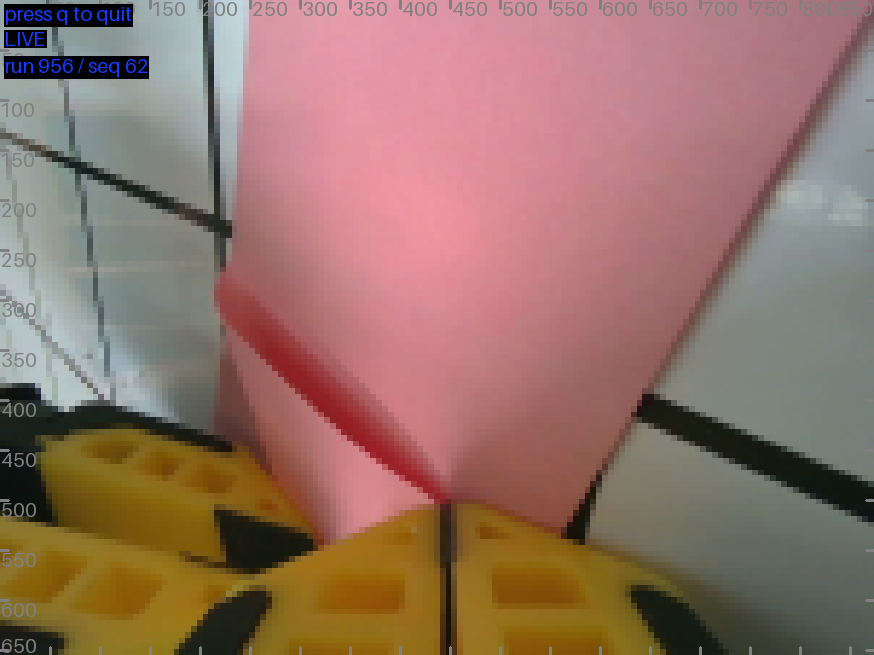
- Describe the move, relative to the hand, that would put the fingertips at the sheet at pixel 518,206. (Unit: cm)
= right 0.9, up 5.5, forward 0.4
